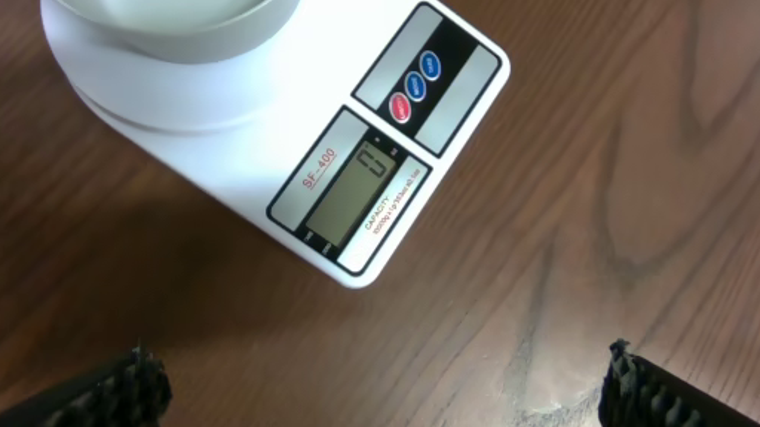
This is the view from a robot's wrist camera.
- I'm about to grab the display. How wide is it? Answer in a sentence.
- The true width of the display is 1.9 cm.
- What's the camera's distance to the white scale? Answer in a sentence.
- Along the camera's viewing axis, the white scale is 23.8 cm out.
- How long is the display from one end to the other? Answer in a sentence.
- In the real world, the longest dimension of the display is about 5.1 cm.
